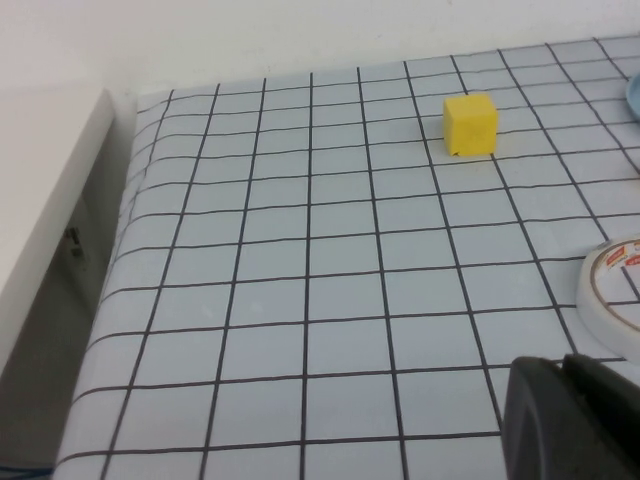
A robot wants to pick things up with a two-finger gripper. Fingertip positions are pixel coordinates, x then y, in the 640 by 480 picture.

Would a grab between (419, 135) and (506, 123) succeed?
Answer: Yes

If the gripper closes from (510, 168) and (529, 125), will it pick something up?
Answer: No

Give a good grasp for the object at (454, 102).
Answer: [[432, 140], [503, 133]]

